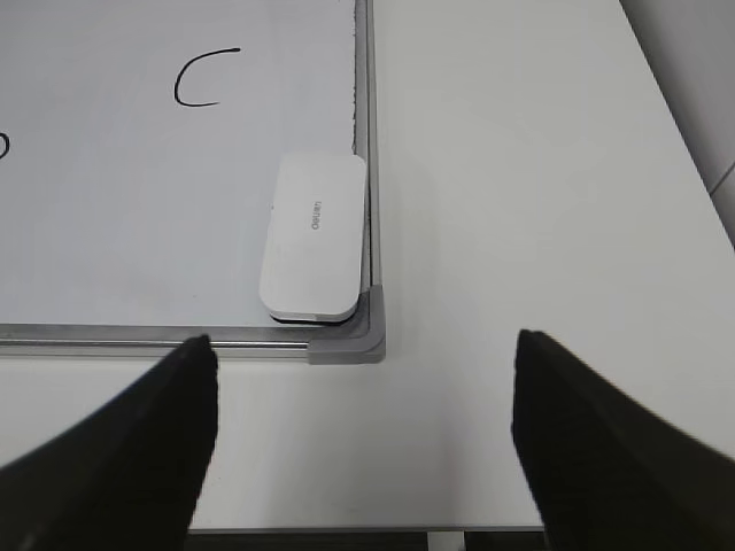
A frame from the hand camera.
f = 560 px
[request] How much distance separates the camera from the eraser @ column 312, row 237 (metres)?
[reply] 0.372 metres or so.
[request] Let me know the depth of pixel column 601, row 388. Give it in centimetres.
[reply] Close to 9.5 centimetres.
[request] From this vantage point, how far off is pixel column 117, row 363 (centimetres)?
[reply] Somewhere near 33.8 centimetres.
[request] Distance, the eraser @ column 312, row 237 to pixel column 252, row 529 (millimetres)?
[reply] roughly 174 millimetres
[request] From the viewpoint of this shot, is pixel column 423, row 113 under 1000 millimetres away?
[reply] yes
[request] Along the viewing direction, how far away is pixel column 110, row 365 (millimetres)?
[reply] That's 337 millimetres.
